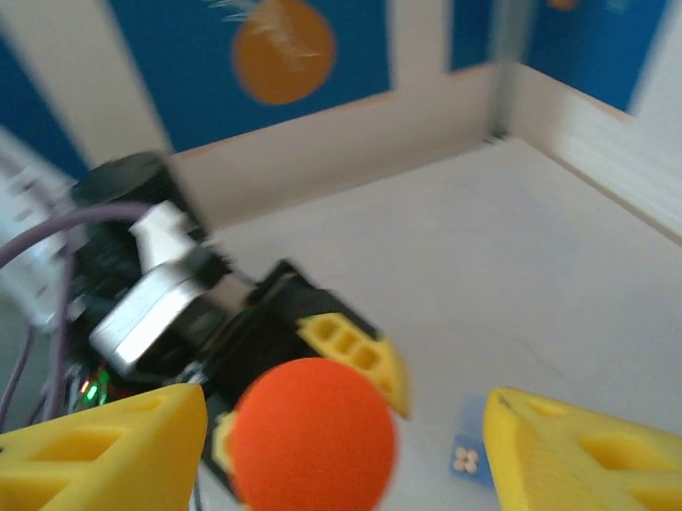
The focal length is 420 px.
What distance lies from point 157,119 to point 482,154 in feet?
1.927

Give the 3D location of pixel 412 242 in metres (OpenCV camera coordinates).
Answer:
(0.117, -0.021, 0.665)

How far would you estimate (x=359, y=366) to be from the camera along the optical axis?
19.5 centimetres

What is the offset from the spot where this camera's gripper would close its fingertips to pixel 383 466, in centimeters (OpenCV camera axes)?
(1.1, 2.8, 2.7)

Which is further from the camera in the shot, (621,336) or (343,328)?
(621,336)

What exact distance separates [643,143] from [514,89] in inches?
11.45

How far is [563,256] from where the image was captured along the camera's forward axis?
606 millimetres

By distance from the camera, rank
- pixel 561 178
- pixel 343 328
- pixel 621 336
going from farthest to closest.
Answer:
1. pixel 561 178
2. pixel 621 336
3. pixel 343 328

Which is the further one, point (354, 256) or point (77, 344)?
point (354, 256)

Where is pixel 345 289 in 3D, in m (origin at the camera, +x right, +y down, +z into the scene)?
(0.010, 0.049, 0.613)

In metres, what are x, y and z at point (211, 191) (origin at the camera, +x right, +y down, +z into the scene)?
(-0.235, -0.119, 0.771)

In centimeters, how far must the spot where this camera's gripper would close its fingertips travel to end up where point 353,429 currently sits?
3.3

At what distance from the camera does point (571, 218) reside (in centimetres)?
65.7

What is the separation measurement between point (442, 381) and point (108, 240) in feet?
1.292

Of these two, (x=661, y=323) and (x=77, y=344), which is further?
(x=661, y=323)

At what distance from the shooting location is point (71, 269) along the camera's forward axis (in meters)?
0.288

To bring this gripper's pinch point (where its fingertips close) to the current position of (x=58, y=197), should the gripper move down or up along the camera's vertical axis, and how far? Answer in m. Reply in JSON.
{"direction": "up", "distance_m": 0.076}

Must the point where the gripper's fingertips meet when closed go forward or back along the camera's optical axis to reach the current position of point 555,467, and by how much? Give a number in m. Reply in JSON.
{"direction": "back", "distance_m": 0.030}

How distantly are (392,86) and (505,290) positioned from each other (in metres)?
0.429

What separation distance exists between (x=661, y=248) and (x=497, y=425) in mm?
663

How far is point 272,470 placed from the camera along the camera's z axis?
0.387 ft

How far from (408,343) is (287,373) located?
425 millimetres

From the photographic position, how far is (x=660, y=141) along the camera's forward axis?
0.589m

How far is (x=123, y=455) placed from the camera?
0.207 ft

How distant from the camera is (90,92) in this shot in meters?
0.602

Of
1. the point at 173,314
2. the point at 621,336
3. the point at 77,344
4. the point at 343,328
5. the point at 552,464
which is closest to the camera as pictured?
the point at 552,464

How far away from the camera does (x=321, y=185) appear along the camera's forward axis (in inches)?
33.55
